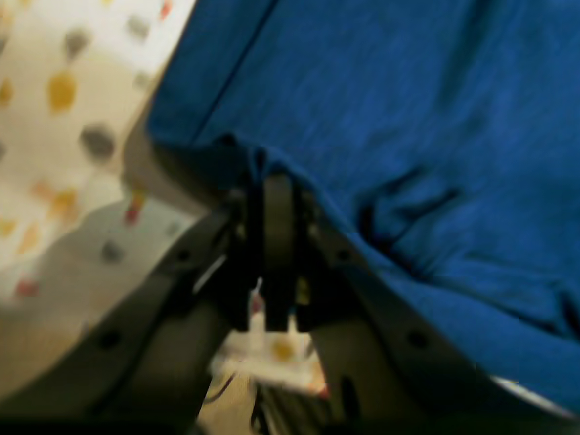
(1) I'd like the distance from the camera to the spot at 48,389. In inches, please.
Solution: That's 2.1 in.
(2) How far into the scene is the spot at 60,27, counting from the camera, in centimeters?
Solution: Somewhere near 14.3 cm.
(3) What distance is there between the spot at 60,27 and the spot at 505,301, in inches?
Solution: About 10.5 in, straight-line.
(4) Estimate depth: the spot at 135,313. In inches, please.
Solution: I'd estimate 2.7 in.
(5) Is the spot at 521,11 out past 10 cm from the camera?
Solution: yes
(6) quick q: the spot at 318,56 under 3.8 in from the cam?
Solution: no
